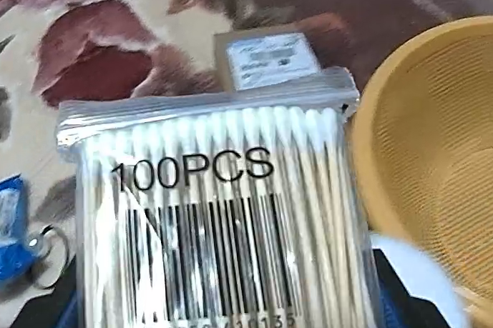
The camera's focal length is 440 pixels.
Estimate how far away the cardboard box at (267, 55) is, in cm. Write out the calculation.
True size ≈ 9.1 cm
Opposite edges: (215, 64), (311, 48)
Size in pixels = √((311 - 215)² + (64 - 48)²) = 97 px
Distance from the camera = focal length × true size / size in pixels = 440 × 9.1 / 97 = 41.3 cm
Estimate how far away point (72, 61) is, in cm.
53.6
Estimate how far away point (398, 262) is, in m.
0.18
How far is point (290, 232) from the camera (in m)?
0.09
